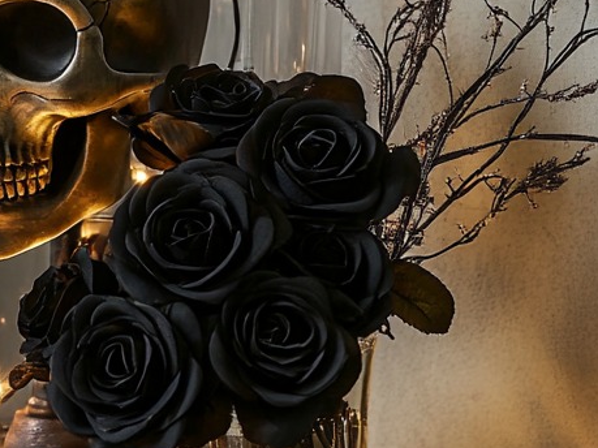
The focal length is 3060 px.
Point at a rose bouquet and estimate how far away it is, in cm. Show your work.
Pixel: (223, 268)
Edge pixels: (91, 444), (358, 89)
Apparent size = √((358 - 91)² + (444 - 89)²) = 444 px
Physical size ≈ 18.4 cm
Distance from the camera = focal length × physical size / apparent size = 3060 × 18.4 / 444 = 126.8 cm
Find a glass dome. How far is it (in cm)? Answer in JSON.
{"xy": [28, 1], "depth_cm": 139.4}
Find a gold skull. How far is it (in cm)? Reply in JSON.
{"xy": [37, 38], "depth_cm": 140.3}
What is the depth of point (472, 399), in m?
1.52
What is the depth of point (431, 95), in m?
1.53
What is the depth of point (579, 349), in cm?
148.5
